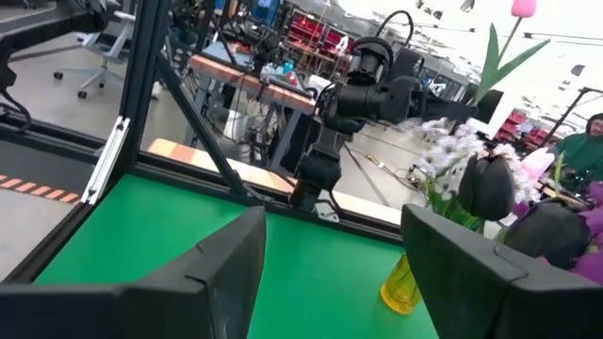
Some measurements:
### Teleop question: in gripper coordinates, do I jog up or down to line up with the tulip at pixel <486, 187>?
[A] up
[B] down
B

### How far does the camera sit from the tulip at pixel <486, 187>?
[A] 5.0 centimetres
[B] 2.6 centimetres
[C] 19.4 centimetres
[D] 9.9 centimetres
C

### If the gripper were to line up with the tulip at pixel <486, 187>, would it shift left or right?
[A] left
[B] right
B

